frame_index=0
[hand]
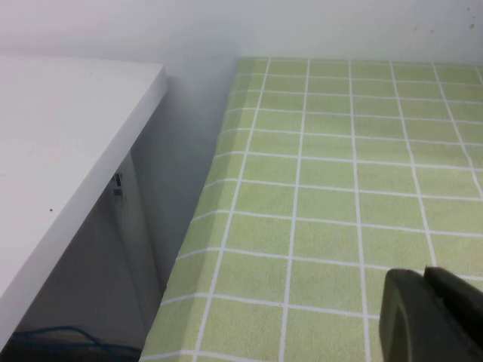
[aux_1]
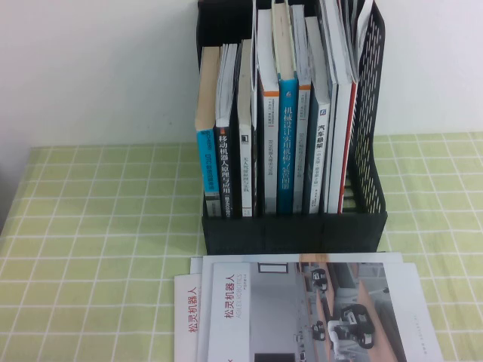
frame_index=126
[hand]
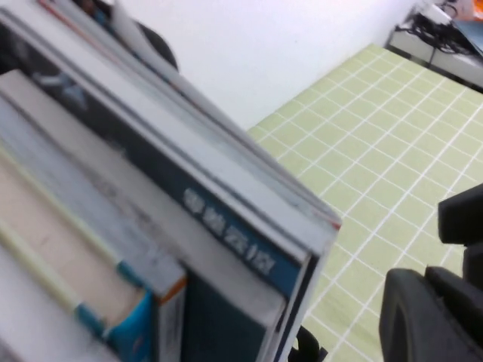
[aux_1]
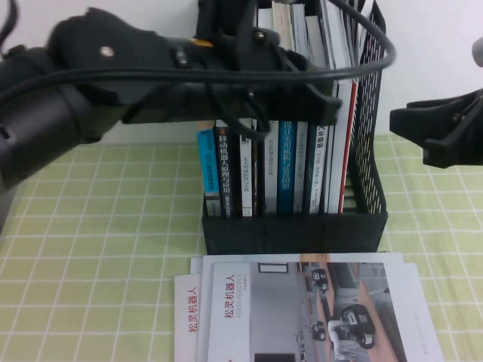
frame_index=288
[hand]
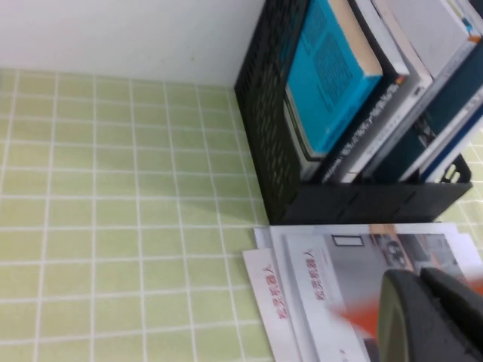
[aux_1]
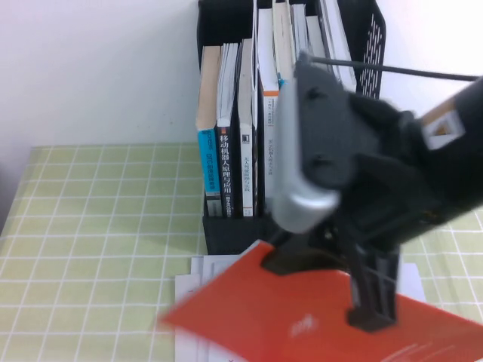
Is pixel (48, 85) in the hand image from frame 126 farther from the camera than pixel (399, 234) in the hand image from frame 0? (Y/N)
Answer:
N
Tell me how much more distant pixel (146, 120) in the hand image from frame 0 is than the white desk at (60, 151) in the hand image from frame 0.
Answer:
Around 10.0 cm
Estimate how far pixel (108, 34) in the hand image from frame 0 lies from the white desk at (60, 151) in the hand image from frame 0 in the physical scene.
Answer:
Around 23.7 cm
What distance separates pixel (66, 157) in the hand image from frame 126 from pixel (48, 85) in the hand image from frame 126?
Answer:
Around 4.4 cm
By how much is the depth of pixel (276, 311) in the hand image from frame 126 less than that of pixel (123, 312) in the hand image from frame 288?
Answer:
30.6 cm
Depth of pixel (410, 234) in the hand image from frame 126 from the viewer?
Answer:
Around 55.1 cm
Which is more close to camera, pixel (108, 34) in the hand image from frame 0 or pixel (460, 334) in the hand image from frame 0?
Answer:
Pixel (460, 334) in the hand image from frame 0
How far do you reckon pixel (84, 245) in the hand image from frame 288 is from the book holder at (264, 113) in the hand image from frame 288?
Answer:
Around 28.7 cm
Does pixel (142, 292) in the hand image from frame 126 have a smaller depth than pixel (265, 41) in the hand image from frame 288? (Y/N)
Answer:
Y
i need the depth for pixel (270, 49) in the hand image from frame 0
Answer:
Around 58.5 cm
